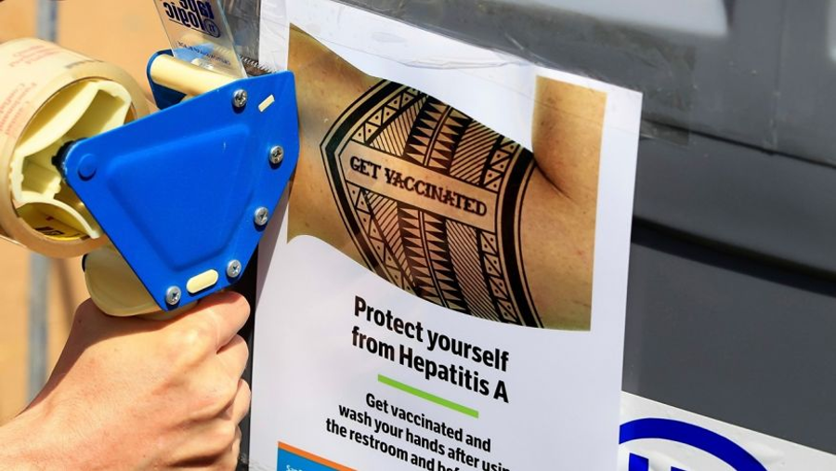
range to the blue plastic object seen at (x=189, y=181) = 32.4 inches.
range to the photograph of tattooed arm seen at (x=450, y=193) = 32.0 inches.
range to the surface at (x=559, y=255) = 31.1 inches.
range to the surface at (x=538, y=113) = 30.5 inches.
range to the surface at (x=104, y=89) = 31.6 inches.
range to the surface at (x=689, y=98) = 28.7 inches.
